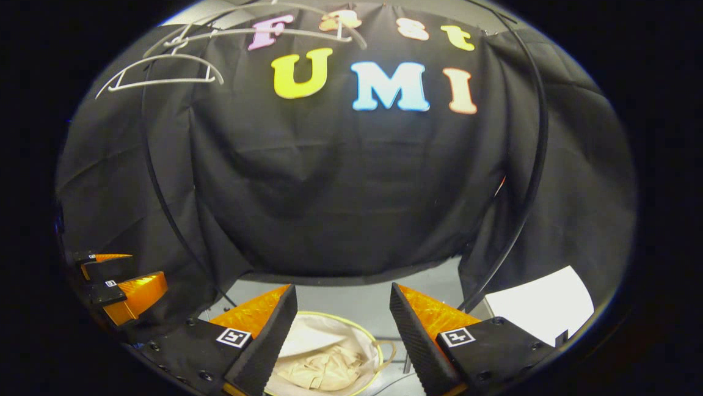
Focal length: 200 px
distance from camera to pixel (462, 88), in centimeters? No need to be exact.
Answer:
roughly 68 cm
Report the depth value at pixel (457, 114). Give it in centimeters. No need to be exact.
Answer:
roughly 74 cm
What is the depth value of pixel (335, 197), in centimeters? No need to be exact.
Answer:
roughly 91 cm
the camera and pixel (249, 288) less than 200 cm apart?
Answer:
yes
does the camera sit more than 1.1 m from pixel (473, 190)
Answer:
no
